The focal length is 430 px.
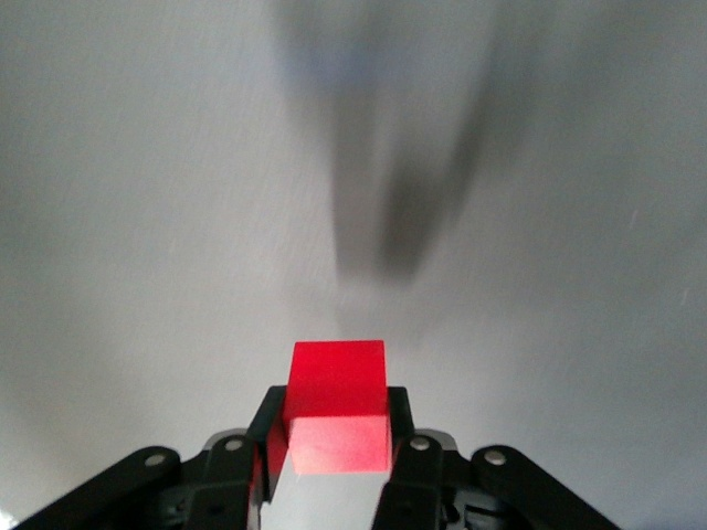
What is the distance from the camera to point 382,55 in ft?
0.475

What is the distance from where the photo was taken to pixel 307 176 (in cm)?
17.4

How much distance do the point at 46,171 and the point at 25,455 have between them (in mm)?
282

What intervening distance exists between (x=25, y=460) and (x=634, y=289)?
1.476ft

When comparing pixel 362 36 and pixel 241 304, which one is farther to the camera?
pixel 241 304

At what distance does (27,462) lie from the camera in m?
0.346

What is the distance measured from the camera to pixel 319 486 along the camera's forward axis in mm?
340

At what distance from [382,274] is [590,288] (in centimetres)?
9.9

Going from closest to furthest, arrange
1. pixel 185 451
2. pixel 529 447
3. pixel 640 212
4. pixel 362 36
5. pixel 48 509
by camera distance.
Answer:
pixel 48 509 → pixel 362 36 → pixel 640 212 → pixel 529 447 → pixel 185 451

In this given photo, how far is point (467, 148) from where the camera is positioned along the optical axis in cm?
16.3

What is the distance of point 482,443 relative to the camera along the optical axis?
0.941 ft

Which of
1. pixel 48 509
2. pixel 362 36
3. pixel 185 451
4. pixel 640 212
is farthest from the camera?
pixel 185 451

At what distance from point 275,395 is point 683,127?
0.176 m

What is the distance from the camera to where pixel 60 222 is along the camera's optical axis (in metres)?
0.196

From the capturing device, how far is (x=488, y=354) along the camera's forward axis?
0.766 feet

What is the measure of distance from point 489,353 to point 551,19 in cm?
16.0

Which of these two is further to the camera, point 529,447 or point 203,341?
point 529,447

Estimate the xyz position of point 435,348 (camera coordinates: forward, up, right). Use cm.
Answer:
(23.2, -4.4, 4.3)

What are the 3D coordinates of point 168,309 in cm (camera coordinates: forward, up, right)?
(22.7, -2.3, -10.0)

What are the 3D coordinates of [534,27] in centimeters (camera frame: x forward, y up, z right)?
(13.7, 7.8, 5.7)

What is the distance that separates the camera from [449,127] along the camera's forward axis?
0.159 metres

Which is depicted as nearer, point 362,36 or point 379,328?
point 362,36

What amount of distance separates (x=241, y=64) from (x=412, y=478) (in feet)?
0.464
